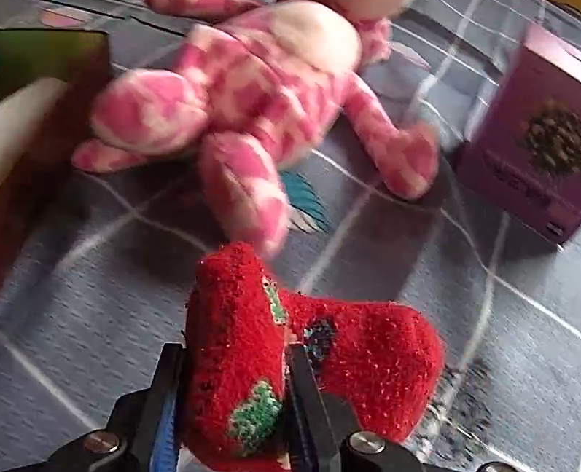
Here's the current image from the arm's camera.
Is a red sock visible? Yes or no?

Yes.

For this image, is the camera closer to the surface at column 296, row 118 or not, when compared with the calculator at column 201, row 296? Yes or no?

Not in the image.

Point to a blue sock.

Not in view.

